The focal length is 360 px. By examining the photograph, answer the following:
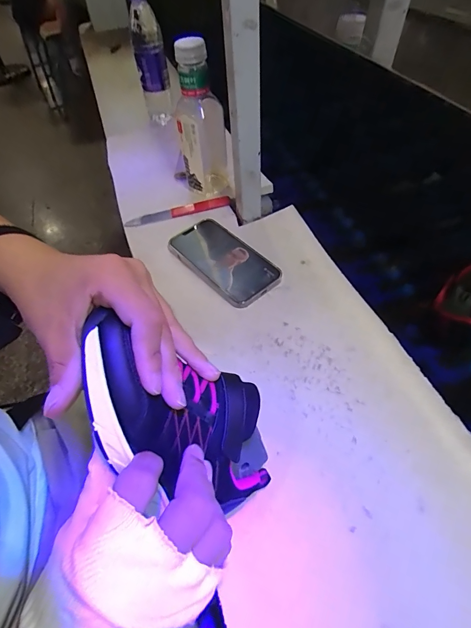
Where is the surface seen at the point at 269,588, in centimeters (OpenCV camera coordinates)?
(2.6, 21.1, 27.5)

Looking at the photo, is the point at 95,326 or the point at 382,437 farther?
the point at 382,437

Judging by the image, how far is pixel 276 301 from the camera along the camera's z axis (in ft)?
1.49

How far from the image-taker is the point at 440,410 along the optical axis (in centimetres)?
35.0

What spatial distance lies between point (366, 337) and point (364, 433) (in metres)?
0.11

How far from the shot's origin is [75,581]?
0.18 metres

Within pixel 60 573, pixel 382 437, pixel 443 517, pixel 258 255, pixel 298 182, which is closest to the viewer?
pixel 60 573

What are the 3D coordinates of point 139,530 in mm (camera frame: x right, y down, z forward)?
(-51, 115, 190)

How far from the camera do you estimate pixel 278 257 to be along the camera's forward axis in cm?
49.9

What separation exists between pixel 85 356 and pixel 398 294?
1.518 feet

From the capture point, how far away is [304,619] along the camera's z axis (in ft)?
0.86

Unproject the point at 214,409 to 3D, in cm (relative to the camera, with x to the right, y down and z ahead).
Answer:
(-1.5, 7.0, 26.1)

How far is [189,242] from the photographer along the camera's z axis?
50.6 cm

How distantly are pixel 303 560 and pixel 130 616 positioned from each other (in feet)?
0.51

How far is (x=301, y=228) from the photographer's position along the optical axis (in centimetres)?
52.7

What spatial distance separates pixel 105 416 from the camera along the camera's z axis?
219 mm

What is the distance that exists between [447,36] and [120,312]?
122.3cm

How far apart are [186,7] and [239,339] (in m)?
1.31

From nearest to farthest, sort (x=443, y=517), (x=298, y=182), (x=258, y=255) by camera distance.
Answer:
(x=443, y=517) → (x=258, y=255) → (x=298, y=182)

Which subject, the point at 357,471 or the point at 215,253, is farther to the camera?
the point at 215,253

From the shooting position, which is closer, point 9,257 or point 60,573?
point 60,573

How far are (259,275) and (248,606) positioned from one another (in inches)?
13.18

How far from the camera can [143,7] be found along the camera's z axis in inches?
26.83
